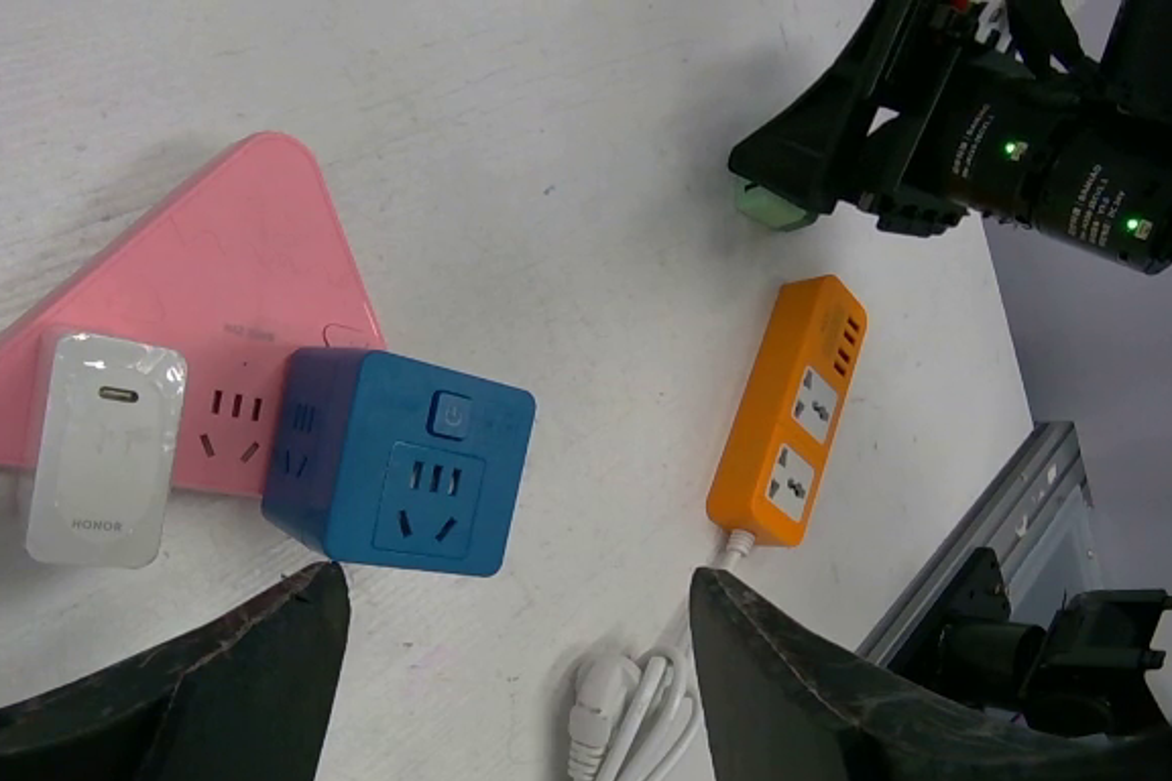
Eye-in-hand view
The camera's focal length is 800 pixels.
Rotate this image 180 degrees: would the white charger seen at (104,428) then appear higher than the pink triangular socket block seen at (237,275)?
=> yes
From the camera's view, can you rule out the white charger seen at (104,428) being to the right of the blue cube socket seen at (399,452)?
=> yes
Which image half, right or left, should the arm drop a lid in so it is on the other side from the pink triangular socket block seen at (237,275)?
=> right
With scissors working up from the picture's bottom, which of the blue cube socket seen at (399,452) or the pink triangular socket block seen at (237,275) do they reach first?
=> the blue cube socket
